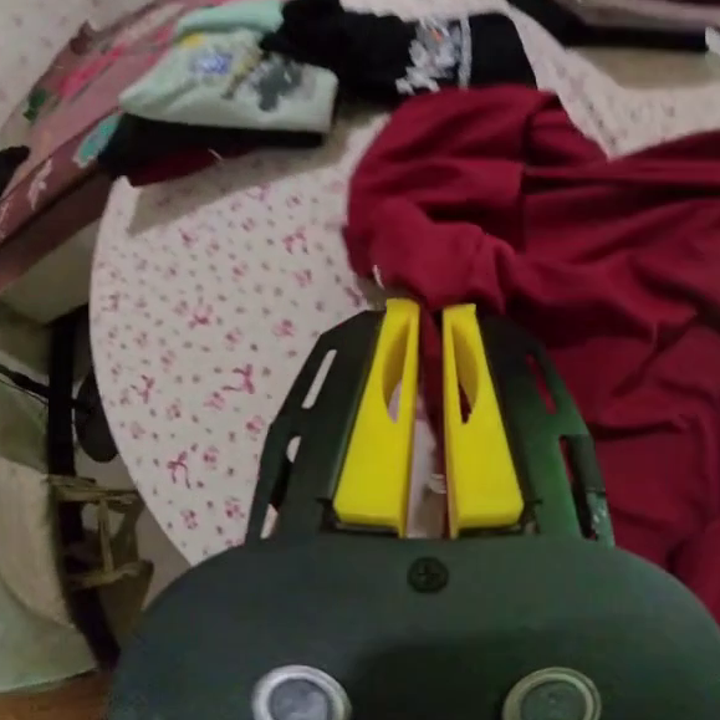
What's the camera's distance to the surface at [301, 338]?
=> approximately 320 millimeters
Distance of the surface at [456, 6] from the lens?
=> approximately 423 millimeters
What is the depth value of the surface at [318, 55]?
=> approximately 315 millimeters
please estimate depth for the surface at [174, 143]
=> approximately 352 millimeters
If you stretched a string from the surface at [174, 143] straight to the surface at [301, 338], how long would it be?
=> approximately 300 millimeters
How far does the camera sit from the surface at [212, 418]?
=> approximately 323 millimeters
